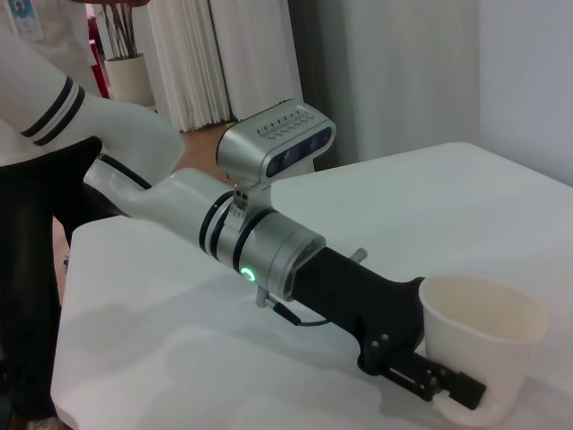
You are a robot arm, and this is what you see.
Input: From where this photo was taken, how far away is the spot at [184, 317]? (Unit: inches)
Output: Looks like 23.6 in.
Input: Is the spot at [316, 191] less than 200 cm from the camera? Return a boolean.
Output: True
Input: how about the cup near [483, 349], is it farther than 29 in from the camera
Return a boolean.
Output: False
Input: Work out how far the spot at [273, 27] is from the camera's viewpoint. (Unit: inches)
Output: That's 82.4 in.
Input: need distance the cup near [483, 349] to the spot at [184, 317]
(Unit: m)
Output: It's about 0.304 m.
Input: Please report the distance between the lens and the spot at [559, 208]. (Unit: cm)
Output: Looks like 73.0 cm.
